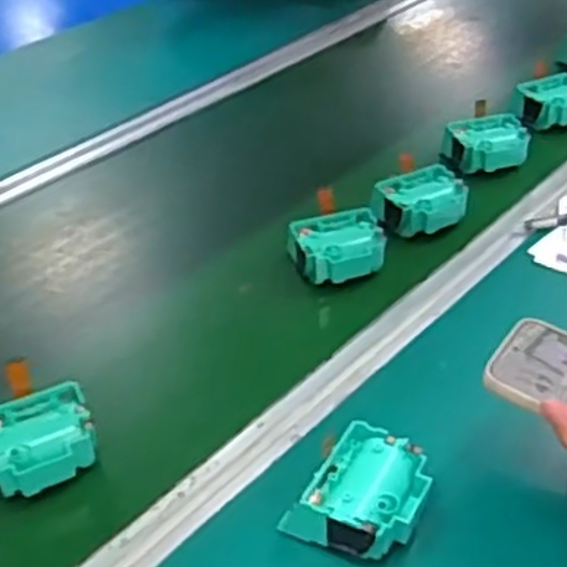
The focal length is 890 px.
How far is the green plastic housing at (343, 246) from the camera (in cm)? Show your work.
Opposite edges: (286, 246), (386, 246)
Physical size ≈ 8.8 cm
Size in pixels = 386 - 286 = 100 px
Depth = focal length · physical size / size in pixels = 890 · 8.8 / 100 = 78.3 cm
